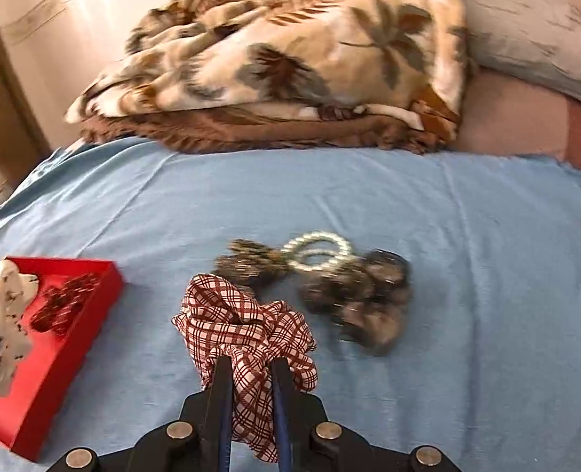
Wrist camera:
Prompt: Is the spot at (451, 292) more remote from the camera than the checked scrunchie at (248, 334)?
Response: Yes.

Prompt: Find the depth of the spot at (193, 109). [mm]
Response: Somewhere near 565 millimetres.

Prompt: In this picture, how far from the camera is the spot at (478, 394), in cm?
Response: Close to 20.6 centimetres.

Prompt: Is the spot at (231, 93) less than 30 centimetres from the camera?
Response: No.

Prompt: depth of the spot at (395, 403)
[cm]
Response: Estimated at 21.5 centimetres.

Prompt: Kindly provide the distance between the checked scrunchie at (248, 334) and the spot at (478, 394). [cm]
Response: approx 20.6 centimetres

